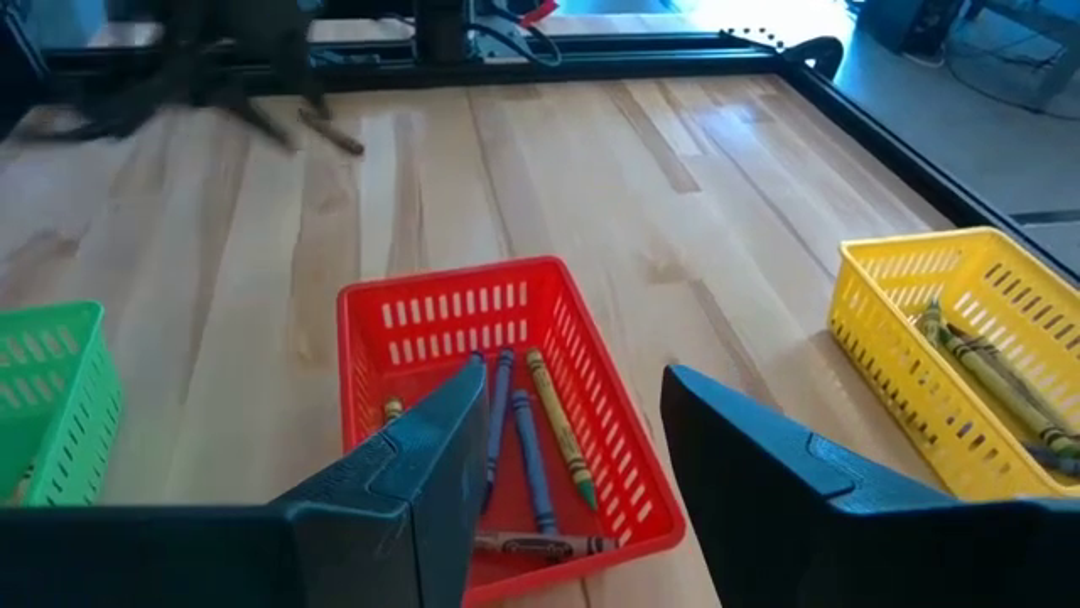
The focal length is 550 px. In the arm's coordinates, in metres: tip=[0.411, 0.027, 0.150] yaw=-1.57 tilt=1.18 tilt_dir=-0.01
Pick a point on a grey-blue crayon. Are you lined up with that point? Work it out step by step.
Grey-blue crayon: pixel (523, 412)
Going straight down, the gripper lands at: (562, 586)
Gap right in the picture: about -0.014 m
Gap up in the picture: about 0.097 m
Picture right, in the arm's axes = (cos(yaw), sin(yaw)) = (cos(-1.57), sin(-1.57)) = (0.001, -1.000)
Picture up, in the arm's axes = (-sin(yaw), cos(yaw)) = (1.000, 0.001)
Move = gap right * picture right + gap up * picture up = -0.014 * (0.001, -1.000) + 0.097 * (1.000, 0.001) = (0.097, 0.014) m
Goal = tip + move = (0.411, 0.027) + (0.097, 0.014) = (0.508, 0.041) m
Distance to move = sqrt(0.097^2 + 0.014^2) = 0.098 m
Lined up (within 0.02 m)? 0.098 >= 0.02, so no
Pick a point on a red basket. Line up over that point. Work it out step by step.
Red basket: pixel (417, 320)
Going straight down, the gripper lands at: (562, 586)
Gap right in the picture: about -0.069 m
Gap up in the picture: about 0.133 m
Picture right, in the arm's axes = (cos(yaw), sin(yaw)) = (cos(-1.57), sin(-1.57)) = (0.001, -1.000)
Picture up, in the arm's axes = (-sin(yaw), cos(yaw)) = (1.000, 0.001)
Move = gap right * picture right + gap up * picture up = -0.069 * (0.001, -1.000) + 0.133 * (1.000, 0.001) = (0.133, 0.069) m
Goal = tip + move = (0.411, 0.027) + (0.133, 0.069) = (0.544, 0.096) m
Distance to move = sqrt(0.133^2 + 0.069^2) = 0.150 m
Lined up to begin with (within 0.02 m)? 0.150 >= 0.02, so no
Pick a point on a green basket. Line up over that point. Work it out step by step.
Green basket: pixel (61, 463)
Going straight down, the gripper lands at: (562, 586)
Gap right in the picture: about -0.191 m
Gap up in the picture: about 0.044 m
Picture right, in the arm's axes = (cos(yaw), sin(yaw)) = (cos(-1.57), sin(-1.57)) = (0.001, -1.000)
Picture up, in the arm's axes = (-sin(yaw), cos(yaw)) = (1.000, 0.001)
Move = gap right * picture right + gap up * picture up = -0.191 * (0.001, -1.000) + 0.044 * (1.000, 0.001) = (0.044, 0.191) m
Goal = tip + move = (0.411, 0.027) + (0.044, 0.191) = (0.455, 0.218) m
Distance to move = sqrt(0.044^2 + 0.191^2) = 0.196 m
Lined up to begin with (within 0.02 m)? 0.196 >= 0.02, so no
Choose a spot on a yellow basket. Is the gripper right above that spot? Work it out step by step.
Yellow basket: pixel (1006, 301)
Going straight down, the gripper lands at: (562, 586)
Gap right in the picture: about 0.264 m
Gap up in the picture: about 0.164 m
Picture right, in the arm's axes = (cos(yaw), sin(yaw)) = (cos(-1.57), sin(-1.57)) = (0.001, -1.000)
Picture up, in the arm's axes = (-sin(yaw), cos(yaw)) = (1.000, 0.001)
Move = gap right * picture right + gap up * picture up = 0.264 * (0.001, -1.000) + 0.164 * (1.000, 0.001) = (0.164, -0.264) m
Goal = tip + move = (0.411, 0.027) + (0.164, -0.264) = (0.575, -0.237) m
Distance to move = sqrt(0.164^2 + (-0.264)^2) = 0.311 m
Lined up (within 0.02 m)? 0.311 >= 0.02, so no
